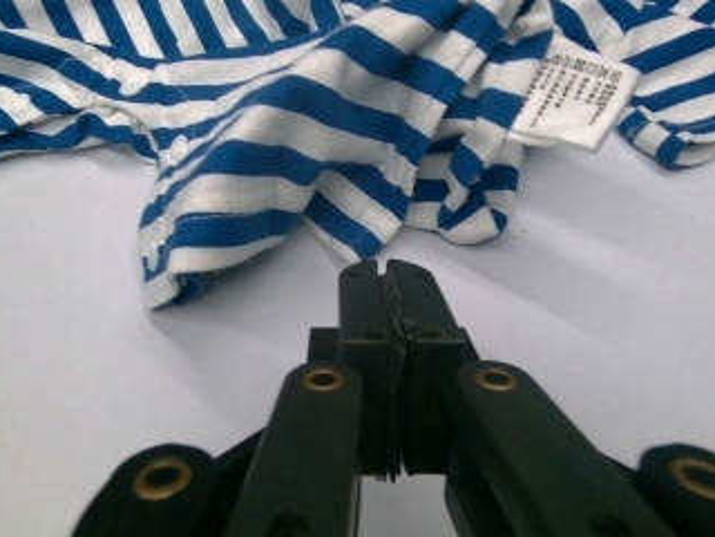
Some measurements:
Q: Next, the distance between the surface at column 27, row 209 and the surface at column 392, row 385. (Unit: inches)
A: 6.2 inches
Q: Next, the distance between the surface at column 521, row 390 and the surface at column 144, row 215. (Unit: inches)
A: 5.2 inches
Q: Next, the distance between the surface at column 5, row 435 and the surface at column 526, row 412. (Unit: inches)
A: 5.4 inches
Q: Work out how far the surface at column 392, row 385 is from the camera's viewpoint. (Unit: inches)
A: 3.0 inches
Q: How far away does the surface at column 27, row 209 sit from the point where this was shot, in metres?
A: 0.168 metres
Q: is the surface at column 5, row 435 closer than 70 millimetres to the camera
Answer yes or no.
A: No
